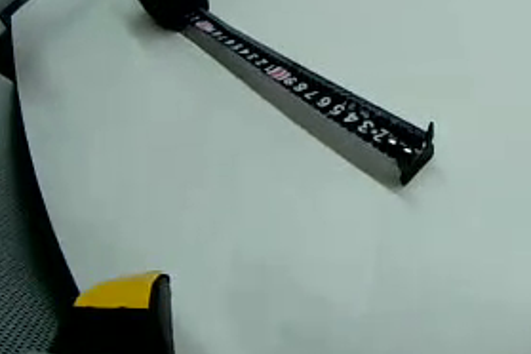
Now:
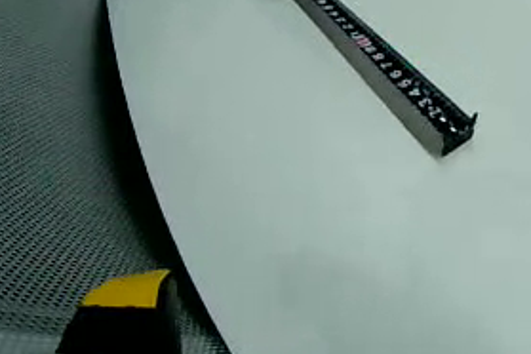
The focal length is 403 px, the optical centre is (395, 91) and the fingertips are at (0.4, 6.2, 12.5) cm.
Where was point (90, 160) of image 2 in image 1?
[14, 268]
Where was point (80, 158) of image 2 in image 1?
[0, 265]
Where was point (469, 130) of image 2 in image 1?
[427, 147]
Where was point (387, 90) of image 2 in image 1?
[318, 123]
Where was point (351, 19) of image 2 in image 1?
[263, 54]
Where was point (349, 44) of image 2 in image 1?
[265, 81]
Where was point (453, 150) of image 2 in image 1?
[413, 177]
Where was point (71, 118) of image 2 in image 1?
out of view
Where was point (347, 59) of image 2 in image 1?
[266, 99]
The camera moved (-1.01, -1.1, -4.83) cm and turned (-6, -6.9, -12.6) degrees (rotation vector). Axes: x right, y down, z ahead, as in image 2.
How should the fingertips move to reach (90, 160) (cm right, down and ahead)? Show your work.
In image 1: (14, 268)
Lens distortion: too large to triangulate
Estimated depth ≈ 21.9 cm
Right of the camera ≈ -21.3 cm
Down from the camera ≈ 4.9 cm
Offset = (right, down, depth) − fingertips = (-21.3, 4.9, 21.9) − (0.4, 6.2, 12.5) = (-21.7, -1.3, 9.4) cm
Is that point where the fingertips would close? no
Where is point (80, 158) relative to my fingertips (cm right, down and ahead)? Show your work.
In image 1: (0, 265)
Lens distortion: too large to triangulate
Estimated depth ≈ 21.1 cm
Right of the camera ≈ -21.5 cm
Down from the camera ≈ 4.6 cm
Offset = (right, down, depth) − fingertips = (-21.5, 4.6, 21.1) − (0.4, 6.2, 12.5) = (-21.9, -1.6, 8.6) cm
Is that point where the fingertips would close? no
